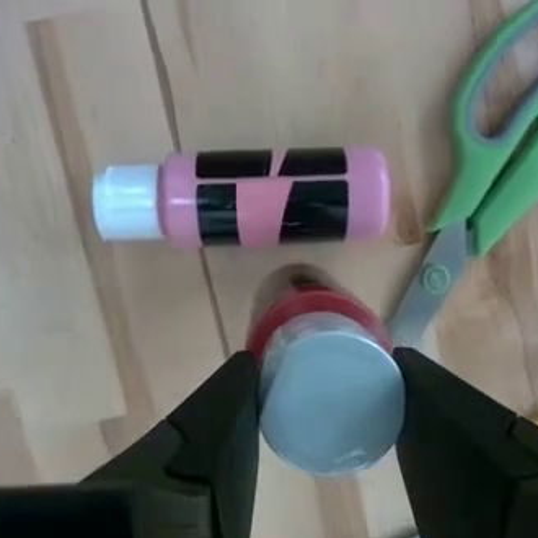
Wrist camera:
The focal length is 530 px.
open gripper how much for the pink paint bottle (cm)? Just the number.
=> 3.1
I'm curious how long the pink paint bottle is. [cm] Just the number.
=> 10.0
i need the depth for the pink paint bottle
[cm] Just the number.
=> 17.6
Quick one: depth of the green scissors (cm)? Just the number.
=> 20.2
